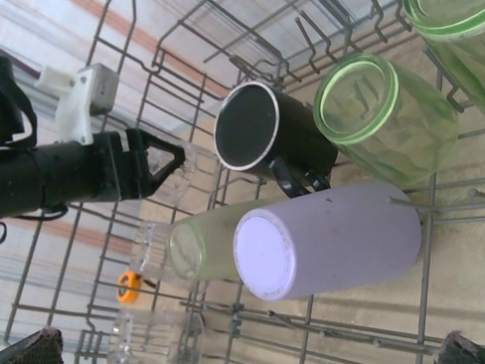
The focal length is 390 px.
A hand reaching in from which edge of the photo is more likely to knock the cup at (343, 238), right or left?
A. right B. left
A.
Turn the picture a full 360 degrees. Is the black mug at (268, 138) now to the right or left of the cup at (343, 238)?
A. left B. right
A.
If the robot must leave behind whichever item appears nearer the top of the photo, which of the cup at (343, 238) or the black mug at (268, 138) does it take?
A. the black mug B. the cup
B.
